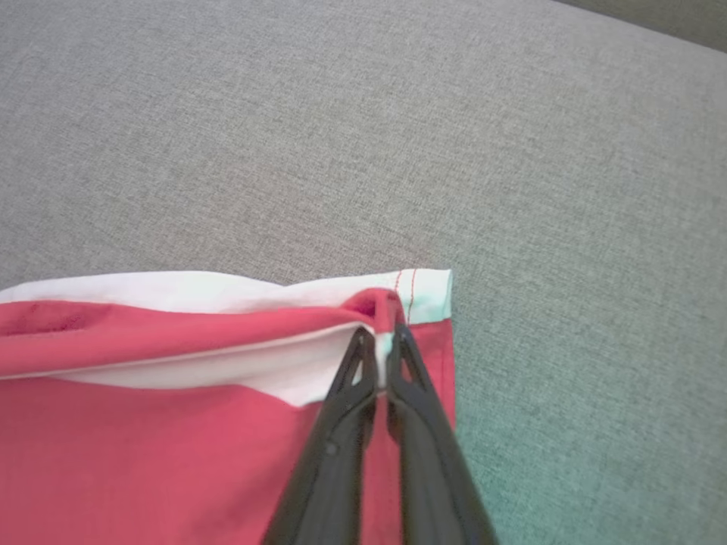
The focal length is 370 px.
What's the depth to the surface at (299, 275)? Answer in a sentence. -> In this image, the depth of the surface at (299, 275) is roughly 177 mm.
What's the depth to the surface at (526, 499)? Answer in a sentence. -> In this image, the depth of the surface at (526, 499) is roughly 139 mm.
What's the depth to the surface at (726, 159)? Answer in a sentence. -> In this image, the depth of the surface at (726, 159) is roughly 171 mm.
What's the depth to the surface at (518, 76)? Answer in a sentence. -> In this image, the depth of the surface at (518, 76) is roughly 199 mm.
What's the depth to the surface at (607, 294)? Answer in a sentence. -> In this image, the depth of the surface at (607, 294) is roughly 158 mm.
